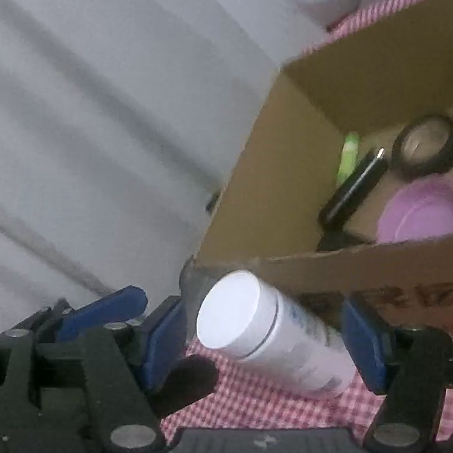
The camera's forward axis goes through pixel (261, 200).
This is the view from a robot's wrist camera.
Where would the white bottle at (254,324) be in the camera's coordinate system (x right, y down, z forward)? Give x, y, z in cm.
(-0.7, 6.8, 23.5)
